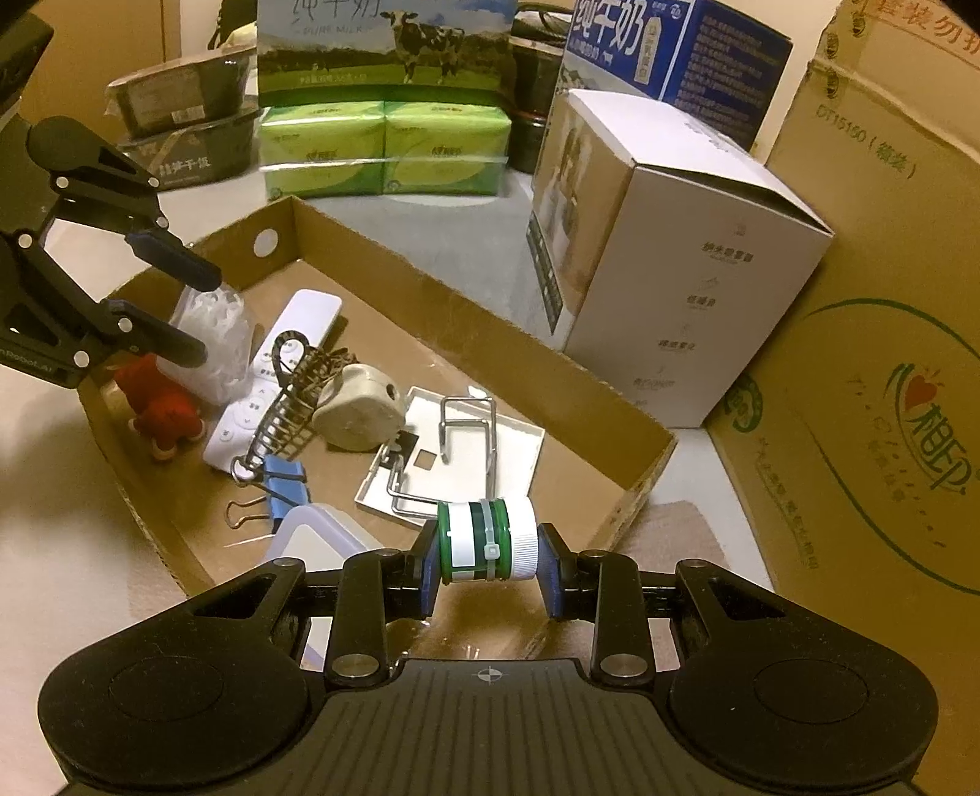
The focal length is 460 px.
Ranking the red toy and the white remote by depth, the farther comes out as the white remote.
The physical width of the cream plug comes out to 46 mm.
Of the white product box and the shallow cardboard tray, the lower depth value goes to the white product box.
The z-distance from the camera to the cream plug is 232 mm.
